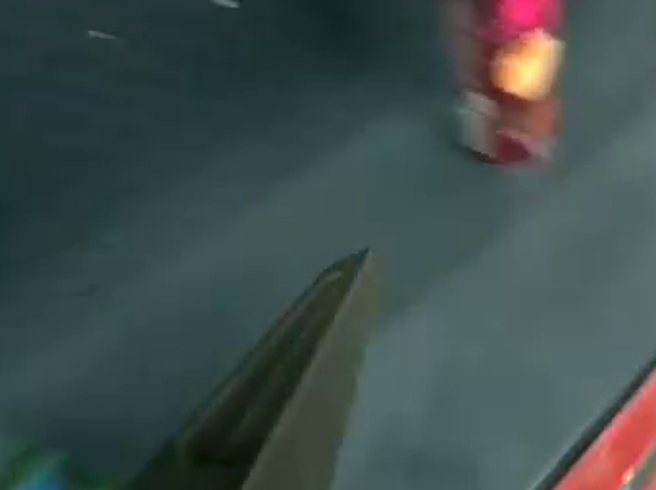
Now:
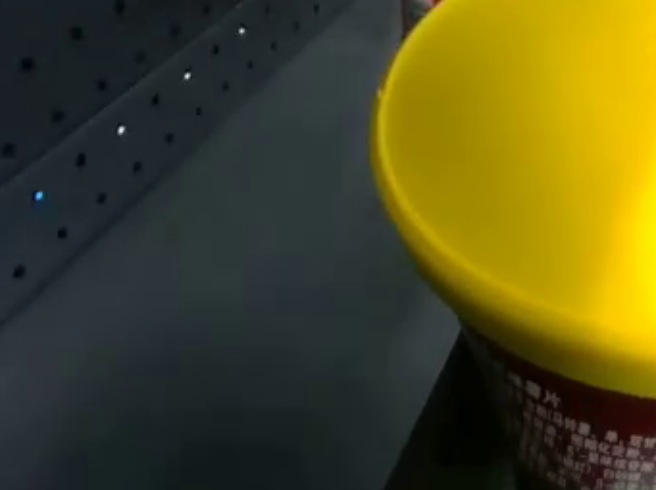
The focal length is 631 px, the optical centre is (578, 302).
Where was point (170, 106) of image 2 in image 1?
out of view
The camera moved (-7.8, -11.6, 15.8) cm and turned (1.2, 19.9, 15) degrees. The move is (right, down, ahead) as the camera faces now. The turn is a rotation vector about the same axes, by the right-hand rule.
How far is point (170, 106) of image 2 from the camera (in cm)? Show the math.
Match in image 1: out of view, so can't triangulate
Depth: about 33.9 cm
